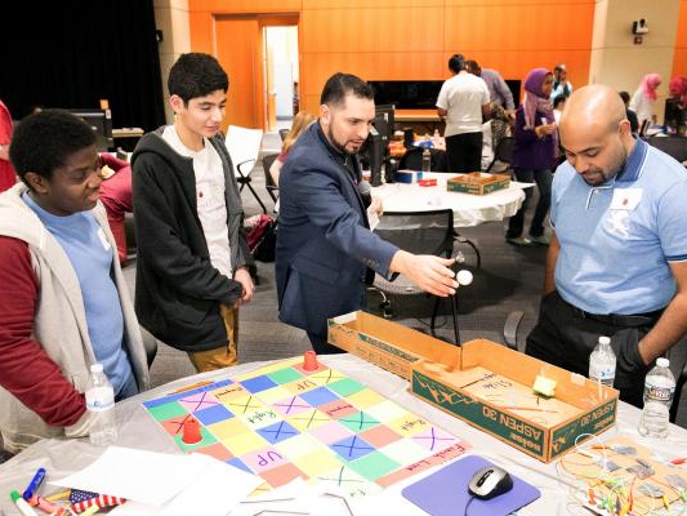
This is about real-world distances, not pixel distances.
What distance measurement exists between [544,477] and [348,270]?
1.05m

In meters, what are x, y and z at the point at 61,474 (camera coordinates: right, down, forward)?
(-0.63, 0.48, 1.37)

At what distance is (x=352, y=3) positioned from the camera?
35.2ft

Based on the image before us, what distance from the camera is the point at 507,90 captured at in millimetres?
8271

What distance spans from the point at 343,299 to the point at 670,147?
510 cm

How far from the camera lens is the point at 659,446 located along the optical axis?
1.49 metres

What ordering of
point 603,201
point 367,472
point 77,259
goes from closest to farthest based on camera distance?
point 367,472, point 77,259, point 603,201

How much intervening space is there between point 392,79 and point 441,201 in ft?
24.0

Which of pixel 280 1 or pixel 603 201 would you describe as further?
pixel 280 1

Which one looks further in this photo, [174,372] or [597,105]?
[174,372]

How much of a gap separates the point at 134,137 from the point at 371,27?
15.0 feet

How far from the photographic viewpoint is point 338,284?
221 cm

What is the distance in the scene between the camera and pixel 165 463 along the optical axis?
137 cm

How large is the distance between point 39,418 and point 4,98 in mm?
10928

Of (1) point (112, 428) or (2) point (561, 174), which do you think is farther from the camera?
(2) point (561, 174)

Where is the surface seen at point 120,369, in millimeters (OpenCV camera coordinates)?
(-662, 331, 1826)

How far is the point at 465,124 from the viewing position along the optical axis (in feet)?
23.6

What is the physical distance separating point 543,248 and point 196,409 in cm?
511

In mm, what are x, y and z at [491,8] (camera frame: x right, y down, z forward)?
(2535, -4267, 10521)

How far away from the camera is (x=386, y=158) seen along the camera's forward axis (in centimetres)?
503

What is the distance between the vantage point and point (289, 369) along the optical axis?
73.2 inches

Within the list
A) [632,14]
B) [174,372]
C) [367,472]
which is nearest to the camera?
[367,472]

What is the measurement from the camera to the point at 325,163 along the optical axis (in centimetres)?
207
